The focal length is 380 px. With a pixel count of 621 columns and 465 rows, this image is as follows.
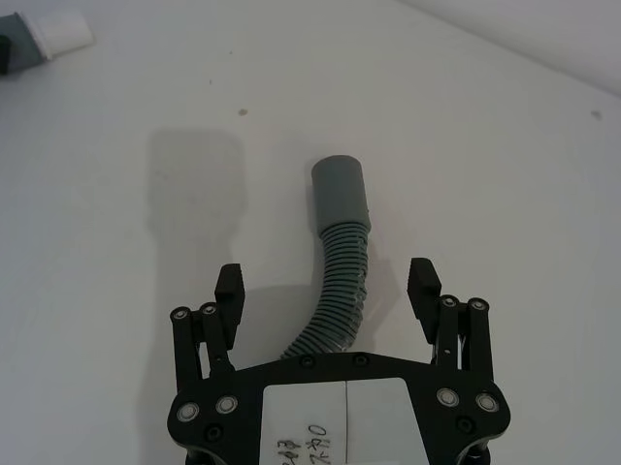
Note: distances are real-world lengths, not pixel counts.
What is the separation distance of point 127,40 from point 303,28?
11.7 centimetres

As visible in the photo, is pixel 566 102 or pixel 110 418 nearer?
pixel 110 418

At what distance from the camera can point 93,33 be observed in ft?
0.766

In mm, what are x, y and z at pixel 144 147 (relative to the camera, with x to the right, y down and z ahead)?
(-96, -49, 217)

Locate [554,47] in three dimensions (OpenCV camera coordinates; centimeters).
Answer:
(19.9, -15.2, 31.0)

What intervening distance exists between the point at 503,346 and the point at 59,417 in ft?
0.734

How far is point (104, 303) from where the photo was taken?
182 millimetres

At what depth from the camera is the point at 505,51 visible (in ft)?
1.001

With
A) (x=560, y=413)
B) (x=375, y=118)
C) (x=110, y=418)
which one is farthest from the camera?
(x=375, y=118)

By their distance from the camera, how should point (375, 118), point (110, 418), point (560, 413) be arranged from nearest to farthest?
point (110, 418)
point (560, 413)
point (375, 118)

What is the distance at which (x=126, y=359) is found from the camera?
174mm

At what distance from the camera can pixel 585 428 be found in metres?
0.207

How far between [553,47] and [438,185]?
0.180 metres

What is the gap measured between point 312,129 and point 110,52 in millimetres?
133

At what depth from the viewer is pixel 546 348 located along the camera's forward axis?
21.9cm

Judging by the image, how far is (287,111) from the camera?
0.243 metres

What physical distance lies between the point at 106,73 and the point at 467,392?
0.250 m

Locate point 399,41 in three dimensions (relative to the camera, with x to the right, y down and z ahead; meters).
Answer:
(0.065, -0.144, 0.285)

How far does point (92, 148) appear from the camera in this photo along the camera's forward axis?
21.0cm

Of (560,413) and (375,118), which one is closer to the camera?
(560,413)

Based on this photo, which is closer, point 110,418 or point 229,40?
point 110,418

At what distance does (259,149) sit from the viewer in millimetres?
231

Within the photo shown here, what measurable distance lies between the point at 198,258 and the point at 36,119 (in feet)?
0.393
